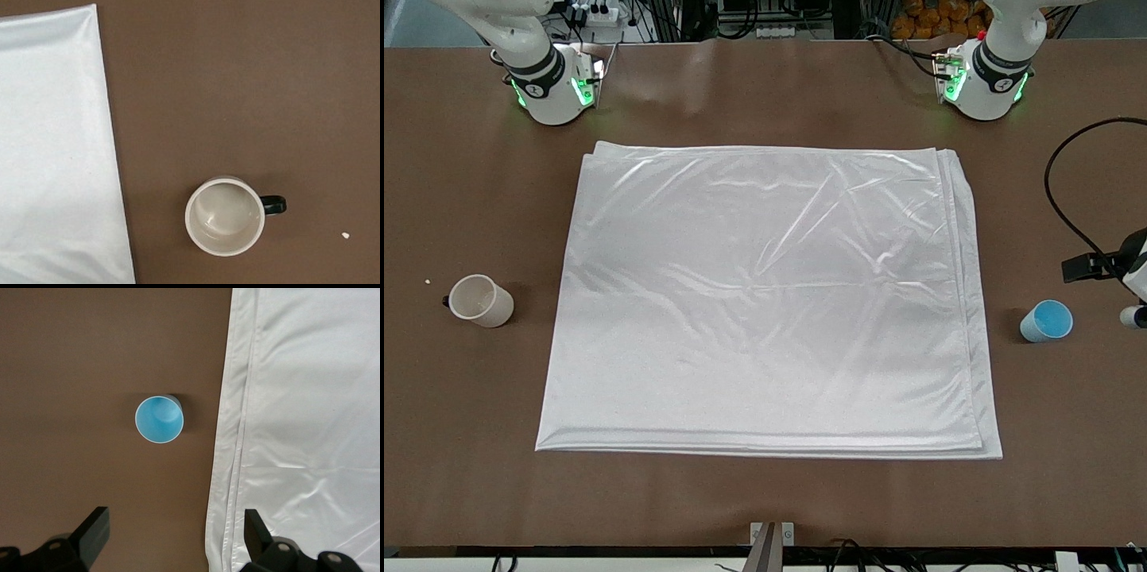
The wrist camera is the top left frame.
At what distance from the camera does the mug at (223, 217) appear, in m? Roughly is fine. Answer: 0.58 m, roughly.
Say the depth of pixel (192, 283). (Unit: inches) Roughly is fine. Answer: Around 23 in.
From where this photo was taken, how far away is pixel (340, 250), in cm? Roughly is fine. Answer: About 57 cm from the camera.
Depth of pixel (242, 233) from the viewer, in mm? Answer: Its depth is about 558 mm.
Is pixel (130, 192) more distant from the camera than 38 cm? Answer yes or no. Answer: Yes.
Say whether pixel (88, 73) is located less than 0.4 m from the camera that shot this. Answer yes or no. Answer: No.
